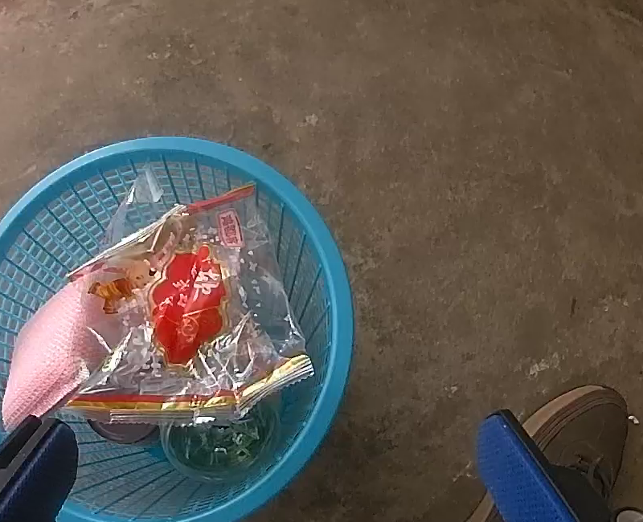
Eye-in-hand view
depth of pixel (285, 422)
28.8 cm
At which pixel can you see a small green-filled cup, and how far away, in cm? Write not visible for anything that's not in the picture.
(219, 446), 27.9 cm
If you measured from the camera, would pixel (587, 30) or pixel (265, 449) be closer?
pixel (265, 449)
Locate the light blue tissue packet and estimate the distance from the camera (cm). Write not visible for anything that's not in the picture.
not visible
